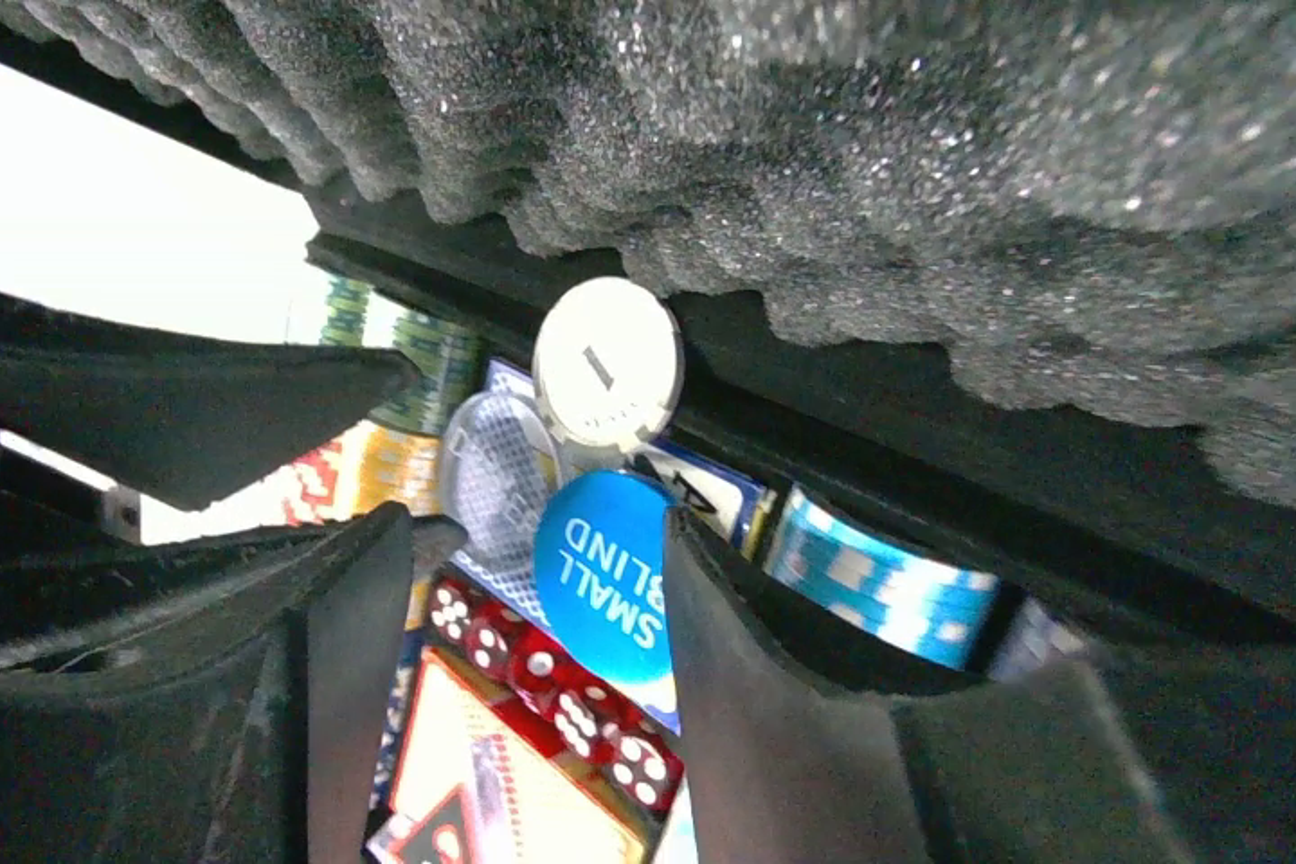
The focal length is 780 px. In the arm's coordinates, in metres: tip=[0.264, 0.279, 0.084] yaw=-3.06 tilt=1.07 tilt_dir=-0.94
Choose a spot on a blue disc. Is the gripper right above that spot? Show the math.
Blue disc: at (596, 558)
Going straight down, the gripper lands at: (643, 510)
Error right in the image ≈ -0.014 m
Error up in the image ≈ -0.013 m
Image right, in the arm's axes = (cos(yaw), sin(yaw)) = (cos(-3.06), sin(-3.06)) = (-0.997, -0.082)
Image up, in the arm's axes = (-sin(yaw), cos(yaw)) = (0.082, -0.997)
Move = error right * image right + error up * image up = -0.014 * (-0.997, -0.082) + (-0.013) * (0.082, -0.997) = (0.013, 0.014) m
New position = tip + move = (0.264, 0.279) + (0.013, 0.014) = (0.277, 0.293) m
Distance to move = sqrt(0.013^2 + 0.014^2) = 0.019 m
Lined up (within 0.02 m)? 0.019 < 0.02, so yes
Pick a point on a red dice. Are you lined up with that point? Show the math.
Red dice: at (645, 769)
Going straight down, the gripper lands at: (643, 510)
Error right in the image ≈ -0.010 m
Error up in the image ≈ -0.066 m
Image right, in the arm's axes = (cos(yaw), sin(yaw)) = (cos(-3.06), sin(-3.06)) = (-0.997, -0.082)
Image up, in the arm's axes = (-sin(yaw), cos(yaw)) = (0.082, -0.997)
Move = error right * image right + error up * image up = -0.010 * (-0.997, -0.082) + (-0.066) * (0.082, -0.997) = (0.005, 0.067) m
New position = tip + move = (0.264, 0.279) + (0.005, 0.067) = (0.269, 0.346) m
Distance to move = sqrt(0.005^2 + 0.067^2) = 0.067 m
Lined up (within 0.02 m)? 0.067 >= 0.02, so no
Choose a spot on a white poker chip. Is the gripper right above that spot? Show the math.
White poker chip: at (607, 359)
Going straight down, the gripper lands at: (643, 510)
Error right in the image ≈ -0.003 m
Error up in the image ≈ 0.033 m
Image right, in the arm's axes = (cos(yaw), sin(yaw)) = (cos(-3.06), sin(-3.06)) = (-0.997, -0.082)
Image up, in the arm's axes = (-sin(yaw), cos(yaw)) = (0.082, -0.997)
Move = error right * image right + error up * image up = -0.003 * (-0.997, -0.082) + 0.033 * (0.082, -0.997) = (0.006, -0.033) m
New position = tip + move = (0.264, 0.279) + (0.006, -0.033) = (0.270, 0.246) m
Distance to move = sqrt(0.006^2 + (-0.033)^2) = 0.034 m
Lined up (within 0.02 m)? 0.034 >= 0.02, so no
